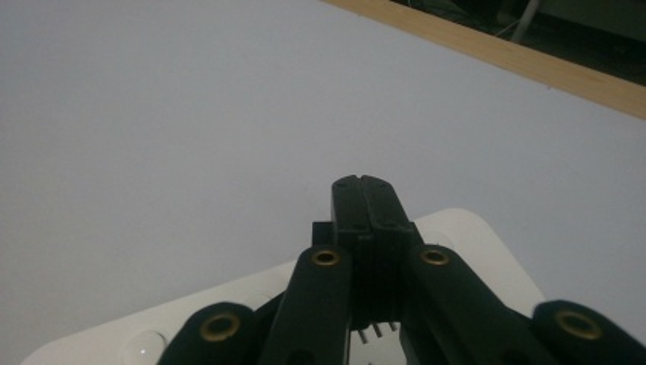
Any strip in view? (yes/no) yes
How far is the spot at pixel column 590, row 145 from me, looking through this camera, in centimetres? around 24.8cm
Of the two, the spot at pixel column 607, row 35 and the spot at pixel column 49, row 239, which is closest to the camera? the spot at pixel column 49, row 239
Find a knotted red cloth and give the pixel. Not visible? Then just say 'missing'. missing
